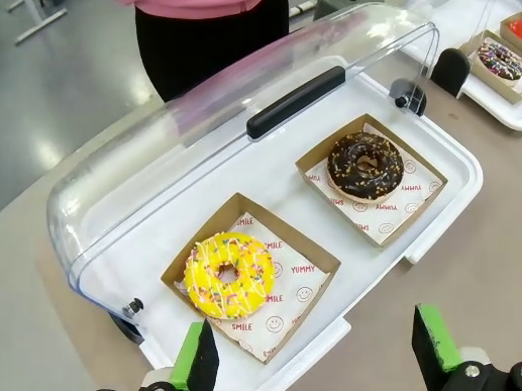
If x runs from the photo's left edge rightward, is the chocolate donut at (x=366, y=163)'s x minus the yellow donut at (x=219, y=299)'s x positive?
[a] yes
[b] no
[a] yes

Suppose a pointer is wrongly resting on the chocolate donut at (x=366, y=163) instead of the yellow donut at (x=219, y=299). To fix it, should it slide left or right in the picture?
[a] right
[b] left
[b] left

